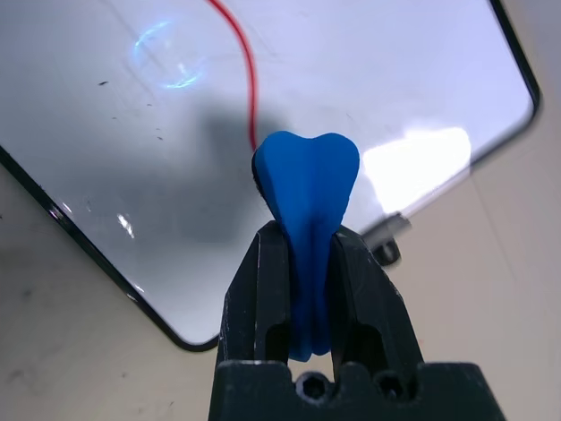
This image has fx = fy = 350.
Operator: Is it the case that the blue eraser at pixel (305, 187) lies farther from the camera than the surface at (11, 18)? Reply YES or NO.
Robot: NO
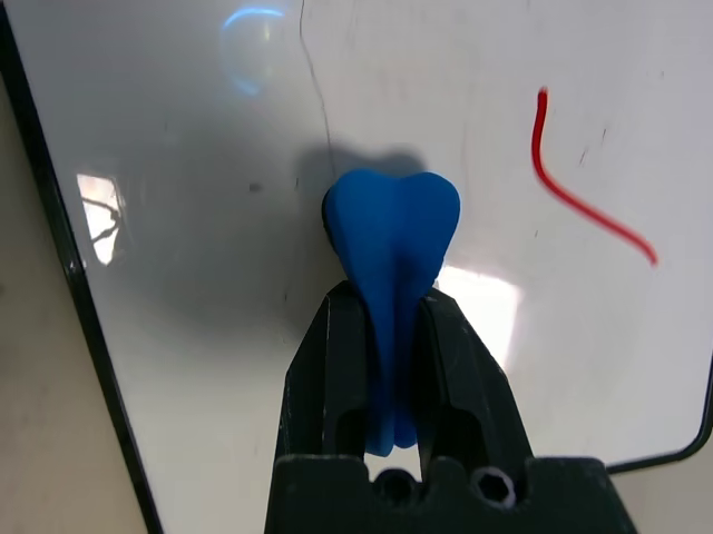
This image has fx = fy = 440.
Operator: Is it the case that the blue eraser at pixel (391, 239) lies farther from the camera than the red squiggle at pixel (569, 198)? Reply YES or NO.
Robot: NO
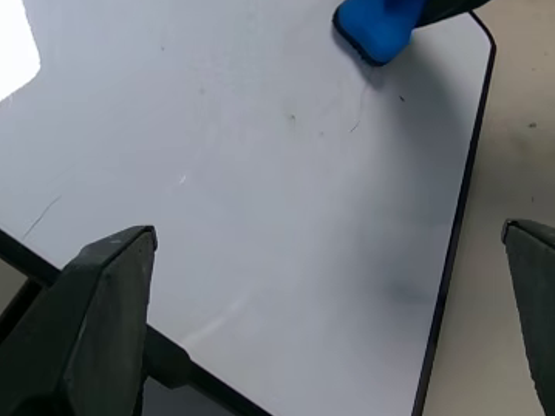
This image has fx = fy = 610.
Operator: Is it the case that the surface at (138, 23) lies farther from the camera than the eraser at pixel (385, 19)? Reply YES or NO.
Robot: NO
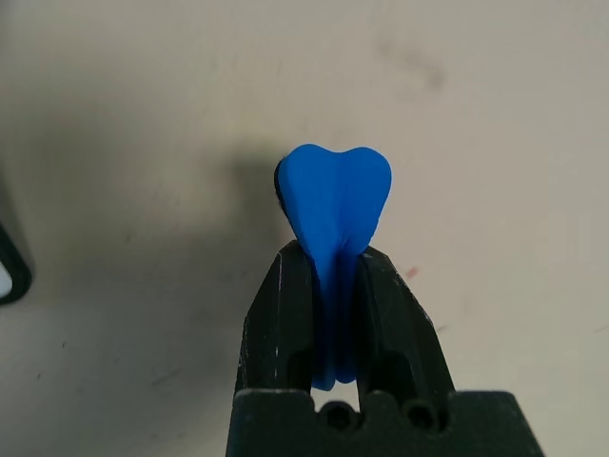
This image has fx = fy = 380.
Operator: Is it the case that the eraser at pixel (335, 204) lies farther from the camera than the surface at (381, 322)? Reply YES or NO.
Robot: YES
